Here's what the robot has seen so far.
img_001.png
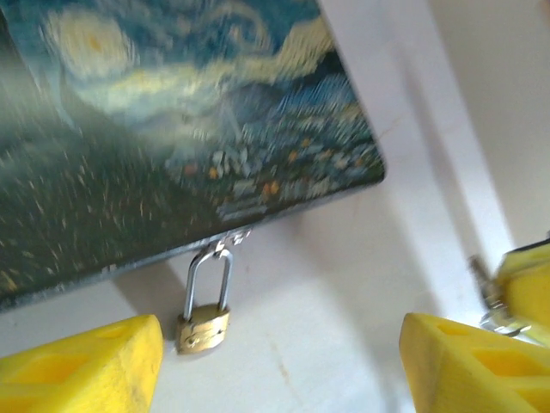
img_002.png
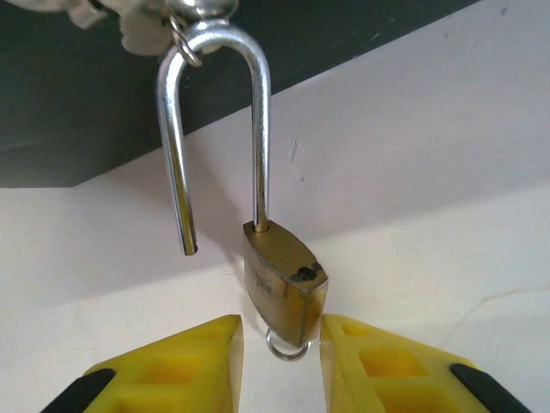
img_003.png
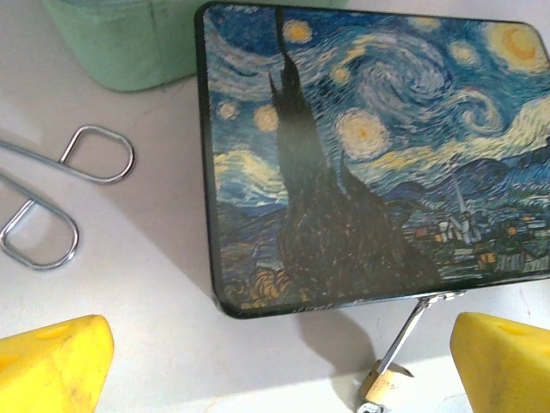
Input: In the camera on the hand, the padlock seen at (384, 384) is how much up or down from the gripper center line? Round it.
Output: Down by 13 centimetres
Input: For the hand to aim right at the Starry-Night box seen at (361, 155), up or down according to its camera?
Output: Up
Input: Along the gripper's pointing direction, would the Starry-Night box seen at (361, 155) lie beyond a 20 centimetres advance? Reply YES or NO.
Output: NO
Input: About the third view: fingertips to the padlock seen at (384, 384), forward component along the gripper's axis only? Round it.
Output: 7 centimetres
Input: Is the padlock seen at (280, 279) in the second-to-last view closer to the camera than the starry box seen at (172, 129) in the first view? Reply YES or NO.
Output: YES
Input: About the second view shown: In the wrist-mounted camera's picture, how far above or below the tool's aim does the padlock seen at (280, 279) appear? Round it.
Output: Up by 2 centimetres
